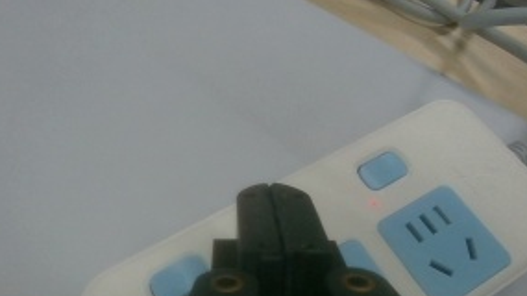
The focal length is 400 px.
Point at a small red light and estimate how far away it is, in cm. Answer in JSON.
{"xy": [374, 202], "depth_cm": 14.5}
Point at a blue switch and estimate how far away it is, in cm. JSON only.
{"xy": [381, 169], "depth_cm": 15.1}
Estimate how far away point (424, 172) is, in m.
0.150
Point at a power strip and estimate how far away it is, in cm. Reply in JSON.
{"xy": [481, 171], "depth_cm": 15.1}
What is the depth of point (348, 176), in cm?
14.9
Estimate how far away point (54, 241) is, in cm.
16.8
